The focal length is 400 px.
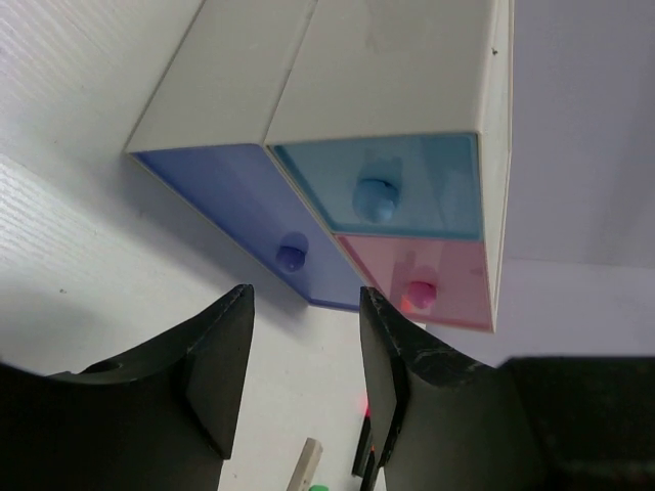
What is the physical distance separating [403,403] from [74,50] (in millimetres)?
192

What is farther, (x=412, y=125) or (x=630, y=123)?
(x=630, y=123)

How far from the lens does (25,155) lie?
0.509 ft

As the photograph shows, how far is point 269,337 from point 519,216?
64.3cm

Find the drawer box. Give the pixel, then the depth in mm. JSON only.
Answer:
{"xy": [389, 72], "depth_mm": 145}

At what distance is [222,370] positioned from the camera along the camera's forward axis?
106 millimetres

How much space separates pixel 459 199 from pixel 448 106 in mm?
42

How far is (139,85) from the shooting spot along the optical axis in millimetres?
199

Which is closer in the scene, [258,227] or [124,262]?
[124,262]

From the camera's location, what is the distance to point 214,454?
0.10 metres

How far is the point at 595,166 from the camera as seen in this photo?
2.003 feet

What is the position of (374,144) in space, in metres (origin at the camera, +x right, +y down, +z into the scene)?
(0.019, -0.037, 0.141)

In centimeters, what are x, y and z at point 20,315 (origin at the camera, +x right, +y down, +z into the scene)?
(-11.8, 2.6, 15.7)

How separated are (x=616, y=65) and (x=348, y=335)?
1.454 ft

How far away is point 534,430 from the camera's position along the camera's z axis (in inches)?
1.33

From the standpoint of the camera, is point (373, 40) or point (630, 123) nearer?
point (373, 40)

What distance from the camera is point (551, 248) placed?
0.85 m

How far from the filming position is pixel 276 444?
341mm
